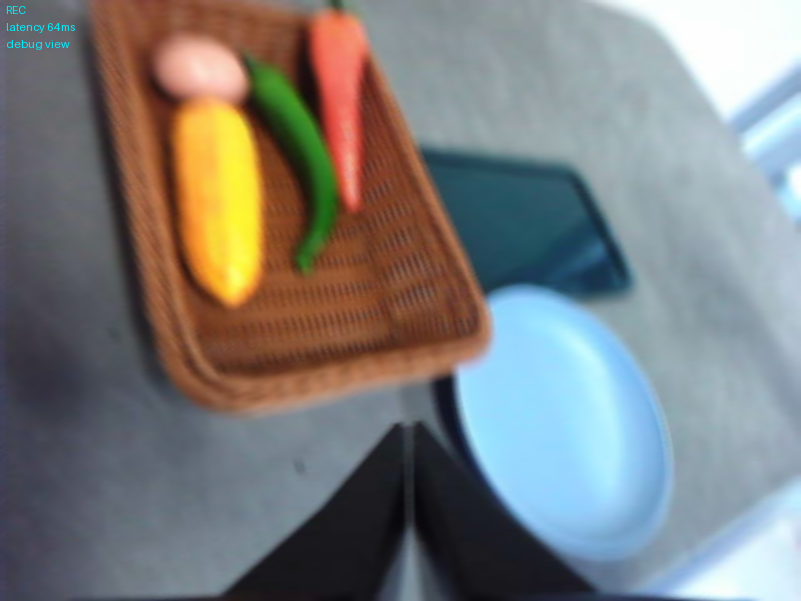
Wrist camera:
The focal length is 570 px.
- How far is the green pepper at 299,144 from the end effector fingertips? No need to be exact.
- 313 mm
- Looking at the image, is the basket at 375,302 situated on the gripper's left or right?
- left
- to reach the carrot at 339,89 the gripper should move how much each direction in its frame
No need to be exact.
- left: 51 mm; up: 70 mm; forward: 330 mm
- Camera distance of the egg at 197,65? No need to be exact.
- 367 mm
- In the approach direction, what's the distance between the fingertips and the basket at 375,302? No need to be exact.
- 263 mm
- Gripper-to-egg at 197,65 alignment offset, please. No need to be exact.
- left: 137 mm; up: 84 mm
